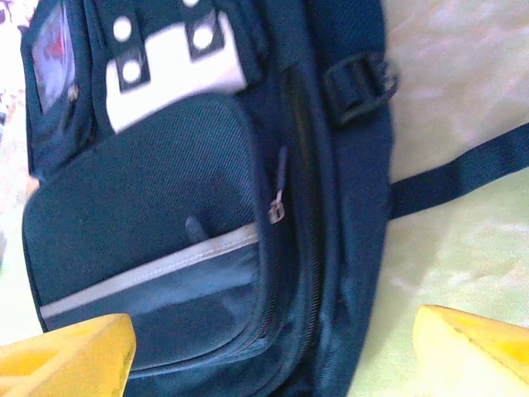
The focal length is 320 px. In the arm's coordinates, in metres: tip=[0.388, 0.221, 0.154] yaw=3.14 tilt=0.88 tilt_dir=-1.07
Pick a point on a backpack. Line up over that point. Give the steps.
Backpack: at (210, 136)
Going straight down, the gripper lands at: (352, 313)
Gap right in the picture ≈ -0.063 m
Gap up in the picture ≈ 0.100 m
Picture right, in the arm's axes = (cos(yaw), sin(yaw)) = (cos(3.14), sin(3.14)) = (-1.000, 0.002)
Picture up, in the arm's axes = (-sin(yaw), cos(yaw)) = (-0.002, -1.000)
Move = gap right × picture right + gap up × picture up = -0.063 × (-1.000, 0.002) + 0.100 × (-0.002, -1.000) = (0.063, -0.100) m
New position = tip + move = (0.388, 0.221) + (0.063, -0.100) = (0.451, 0.121) m
Distance to move = √(0.063² + (-0.100)²) = 0.118 m
Lined up before the move (within 0.02 m)? 0.118 ≥ 0.02, so no
